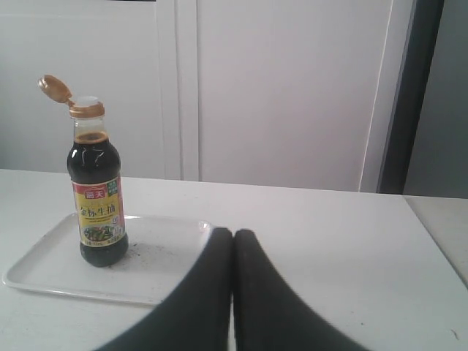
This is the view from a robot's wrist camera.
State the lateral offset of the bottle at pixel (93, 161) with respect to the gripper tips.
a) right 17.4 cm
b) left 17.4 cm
b) left 17.4 cm

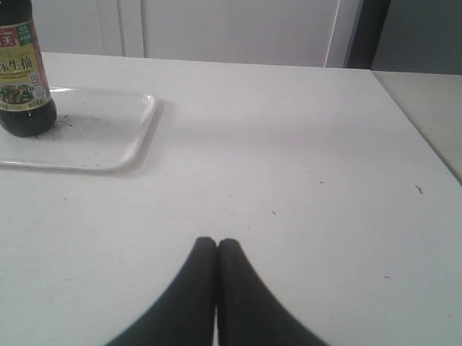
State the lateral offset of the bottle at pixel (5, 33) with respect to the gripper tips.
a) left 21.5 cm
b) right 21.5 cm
a) left 21.5 cm

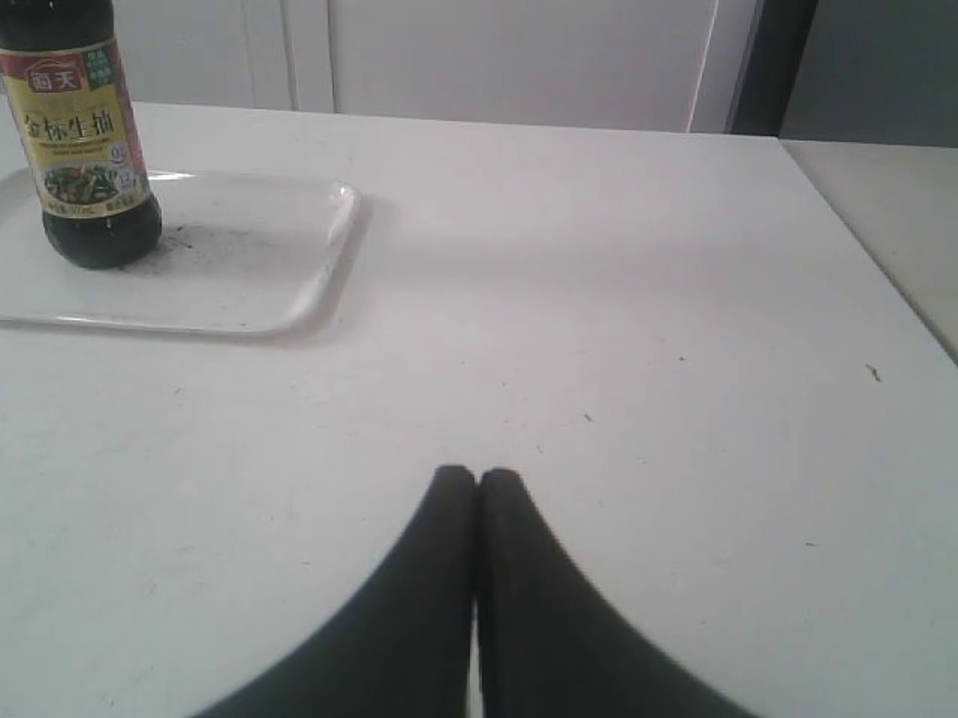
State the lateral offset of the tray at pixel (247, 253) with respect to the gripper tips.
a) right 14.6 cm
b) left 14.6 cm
b) left 14.6 cm

